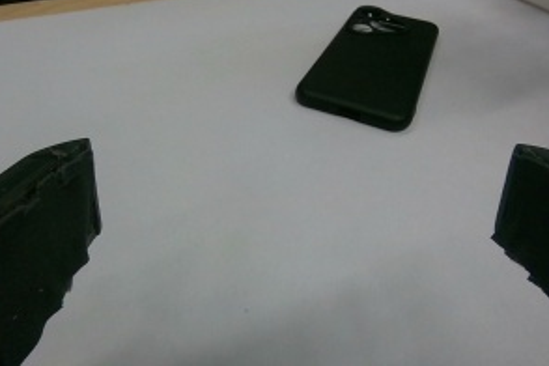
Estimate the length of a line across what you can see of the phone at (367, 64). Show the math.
Real span ≈ 7.2 cm
Opposite edges: (326, 52), (423, 80)
Span in pixels = √((423 - 326)² + (80 - 52)²) = 101 px
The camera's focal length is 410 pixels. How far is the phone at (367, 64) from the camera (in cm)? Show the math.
Depth = focal length × real span / span in pixels = 410 × 7.2 / 101 = 29.2 cm
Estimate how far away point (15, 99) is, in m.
0.269
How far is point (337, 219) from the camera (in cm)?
20.0
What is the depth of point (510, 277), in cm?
17.7
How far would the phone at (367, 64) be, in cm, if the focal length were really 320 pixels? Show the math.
Depth = focal length × real span / span in pixels = 320 × 7.2 / 101 = 22.8 cm
